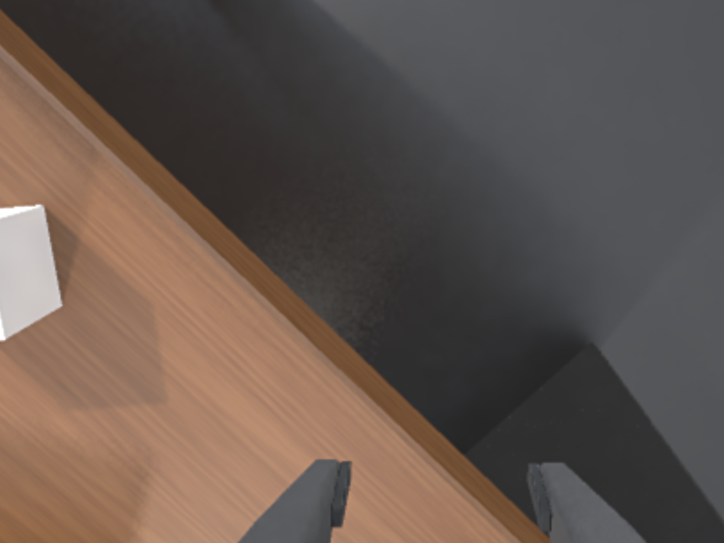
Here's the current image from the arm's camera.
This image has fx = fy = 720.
[INFO] left/right shift for point x=31, y=511: left by 0.142m
[INFO] forward reach from fingertips to point x=31, y=511: 0.077m
[INFO] point x=31, y=511 offset above or below gripper aim (wrist camera): down by 0.065m
